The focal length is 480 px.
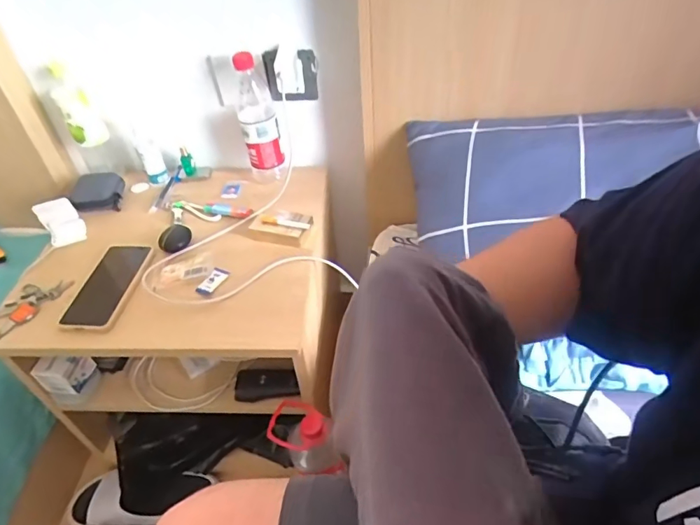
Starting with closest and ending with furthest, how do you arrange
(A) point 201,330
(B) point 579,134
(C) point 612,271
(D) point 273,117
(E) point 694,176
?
(E) point 694,176, (C) point 612,271, (A) point 201,330, (B) point 579,134, (D) point 273,117

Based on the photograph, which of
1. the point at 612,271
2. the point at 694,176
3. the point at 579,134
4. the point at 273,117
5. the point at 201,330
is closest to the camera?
the point at 694,176

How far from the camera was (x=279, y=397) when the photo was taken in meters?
0.744

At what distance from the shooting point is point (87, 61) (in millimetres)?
1086

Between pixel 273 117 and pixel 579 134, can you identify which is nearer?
pixel 579 134

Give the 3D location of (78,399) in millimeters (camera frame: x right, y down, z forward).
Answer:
(-445, 225, 781)

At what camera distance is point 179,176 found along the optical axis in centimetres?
89.8

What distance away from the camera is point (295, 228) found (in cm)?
74.2

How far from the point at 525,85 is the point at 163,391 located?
2.771 feet

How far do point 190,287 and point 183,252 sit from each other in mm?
86

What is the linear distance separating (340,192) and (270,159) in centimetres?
16.5

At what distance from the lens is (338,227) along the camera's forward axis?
100.9 centimetres

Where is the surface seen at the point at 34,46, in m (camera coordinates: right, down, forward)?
(-0.703, -0.481, 1.060)

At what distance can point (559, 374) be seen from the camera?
0.628 m

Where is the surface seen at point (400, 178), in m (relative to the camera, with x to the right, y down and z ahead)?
(0.095, -0.157, 0.886)

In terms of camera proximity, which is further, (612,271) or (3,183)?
(3,183)

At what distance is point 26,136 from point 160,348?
0.524m

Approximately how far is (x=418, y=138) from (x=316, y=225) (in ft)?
0.692

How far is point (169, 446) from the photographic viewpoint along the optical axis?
2.869 feet

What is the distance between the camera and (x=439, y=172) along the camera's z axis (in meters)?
0.779

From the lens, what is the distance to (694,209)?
23.2cm

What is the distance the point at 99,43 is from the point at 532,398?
1107mm

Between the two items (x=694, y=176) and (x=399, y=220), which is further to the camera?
(x=399, y=220)
